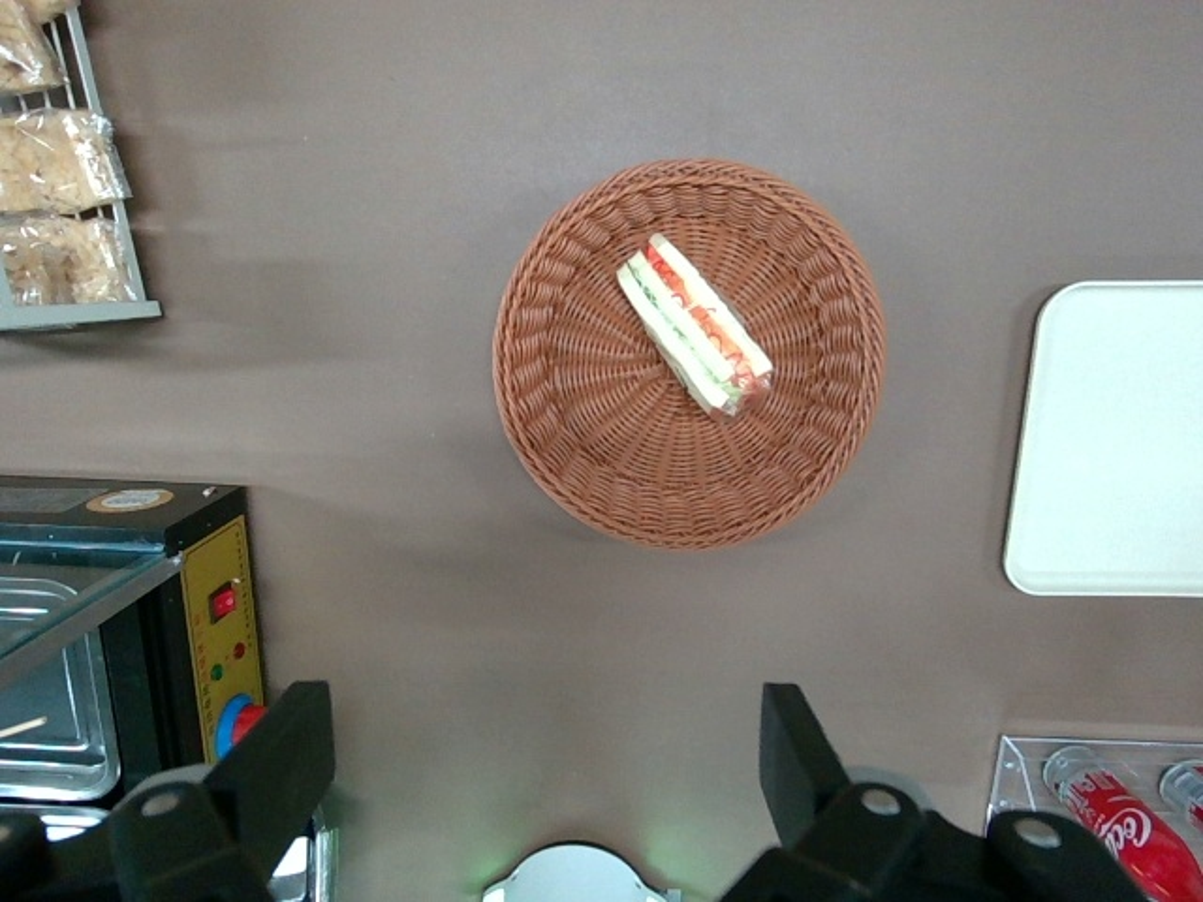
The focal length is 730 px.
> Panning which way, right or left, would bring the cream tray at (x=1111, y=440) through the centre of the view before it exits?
right
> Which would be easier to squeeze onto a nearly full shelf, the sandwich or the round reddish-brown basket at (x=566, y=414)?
the sandwich
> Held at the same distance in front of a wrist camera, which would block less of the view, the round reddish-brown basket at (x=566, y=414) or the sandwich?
the sandwich
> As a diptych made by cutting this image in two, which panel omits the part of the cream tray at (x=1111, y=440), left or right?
left
